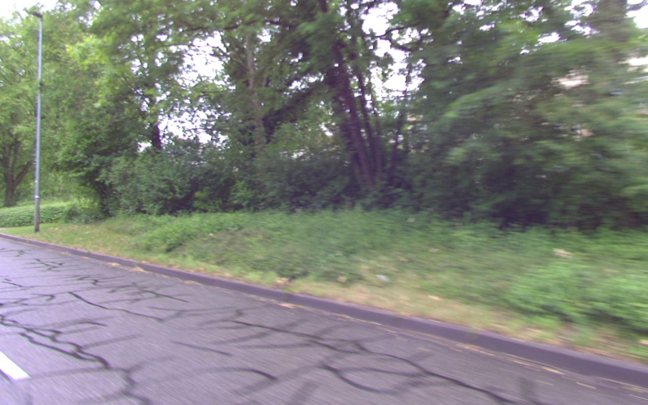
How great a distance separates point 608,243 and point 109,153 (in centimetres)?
1873

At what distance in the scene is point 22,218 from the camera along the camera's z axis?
93.6 ft

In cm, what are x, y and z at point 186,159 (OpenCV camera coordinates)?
(-511, -158, 1804)

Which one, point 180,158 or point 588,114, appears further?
point 180,158

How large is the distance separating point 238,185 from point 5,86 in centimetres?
2462

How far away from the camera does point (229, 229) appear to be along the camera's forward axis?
37.9 feet

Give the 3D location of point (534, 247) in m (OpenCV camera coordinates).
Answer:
(3.03, 0.63, 6.64)

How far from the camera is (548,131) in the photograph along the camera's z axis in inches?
273

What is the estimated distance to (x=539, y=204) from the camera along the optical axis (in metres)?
7.77

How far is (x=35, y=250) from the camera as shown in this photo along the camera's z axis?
50.2 feet

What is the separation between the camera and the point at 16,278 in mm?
9256

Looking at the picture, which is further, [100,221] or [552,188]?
[100,221]

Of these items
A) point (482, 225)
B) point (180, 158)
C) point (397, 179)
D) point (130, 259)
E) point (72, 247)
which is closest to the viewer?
point (482, 225)

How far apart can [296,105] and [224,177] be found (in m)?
7.32

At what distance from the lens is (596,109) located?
591 centimetres

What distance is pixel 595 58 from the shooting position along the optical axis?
6637 mm

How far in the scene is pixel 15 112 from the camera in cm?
3007

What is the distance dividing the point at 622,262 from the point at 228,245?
702cm

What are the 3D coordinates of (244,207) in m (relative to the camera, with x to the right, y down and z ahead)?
(-2.68, 0.17, 16.39)

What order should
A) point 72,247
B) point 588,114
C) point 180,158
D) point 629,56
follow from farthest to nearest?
point 180,158 > point 72,247 > point 629,56 > point 588,114

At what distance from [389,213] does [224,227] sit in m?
4.04

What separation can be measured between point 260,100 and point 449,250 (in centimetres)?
760

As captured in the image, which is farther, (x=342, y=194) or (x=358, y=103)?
(x=342, y=194)
